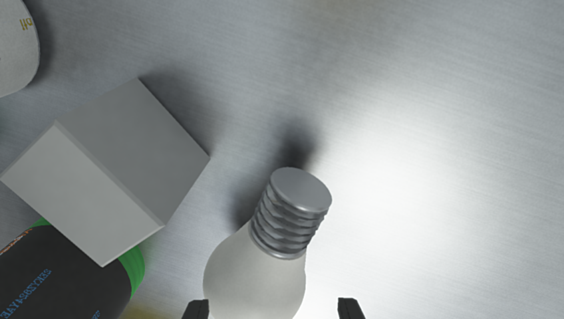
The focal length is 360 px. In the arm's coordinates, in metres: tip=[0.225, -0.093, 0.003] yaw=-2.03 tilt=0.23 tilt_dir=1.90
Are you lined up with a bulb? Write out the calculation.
Bulb: at (268, 251)
Where the gripper would land: (281, 262)
Error right in the picture ≈ -0.005 m
Error up in the picture ≈ 0.004 m
Picture right, in the arm's axes = (cos(yaw), sin(yaw)) = (cos(-2.03), sin(-2.03)) = (-0.443, -0.896)
Picture up, in the arm's axes = (-sin(yaw), cos(yaw)) = (0.896, -0.443)
Move = error right * picture right + error up * picture up = -0.005 * (-0.443, -0.896) + 0.004 * (0.896, -0.443) = (0.006, 0.003) m
Goal = tip + move = (0.225, -0.093) + (0.006, 0.003) = (0.231, -0.090) m
Length of the move = sqrt(0.006^2 + 0.003^2) = 0.007 m
Lined up (within 0.02 m)? 0.007 < 0.02, so yes
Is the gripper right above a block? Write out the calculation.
Block: at (109, 171)
Where the gripper would land: (281, 262)
Error right in the picture ≈ -0.052 m
Error up in the picture ≈ 0.044 m
Picture right, in the arm's axes = (cos(yaw), sin(yaw)) = (cos(-2.03), sin(-2.03)) = (-0.443, -0.896)
Picture up, in the arm's axes = (-sin(yaw), cos(yaw)) = (0.896, -0.443)
Move = error right * picture right + error up * picture up = -0.052 * (-0.443, -0.896) + 0.044 * (0.896, -0.443) = (0.062, 0.027) m
Goal = tip + move = (0.225, -0.093) + (0.062, 0.027) = (0.287, -0.066) m
Length of the move = sqrt(0.062^2 + 0.027^2) = 0.068 m
Lined up (within 0.02 m)? 0.068 >= 0.02, so no
